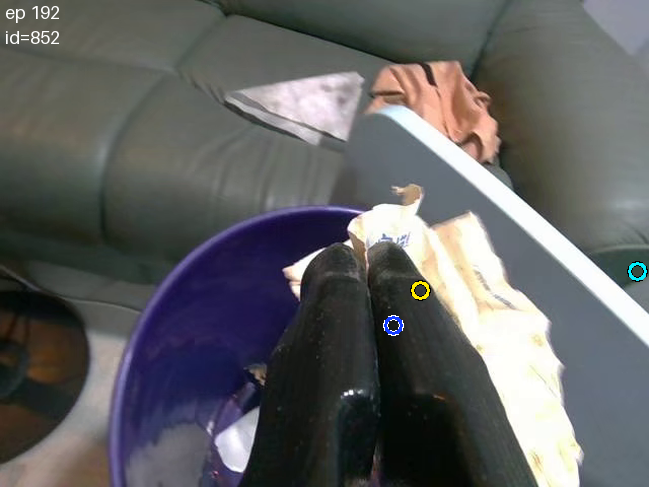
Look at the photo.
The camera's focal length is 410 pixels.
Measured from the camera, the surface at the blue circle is 6.5cm away.
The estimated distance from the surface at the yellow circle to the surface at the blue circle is 0.9cm.
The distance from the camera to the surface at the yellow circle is 7.1cm.
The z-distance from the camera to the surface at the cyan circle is 52.8cm.
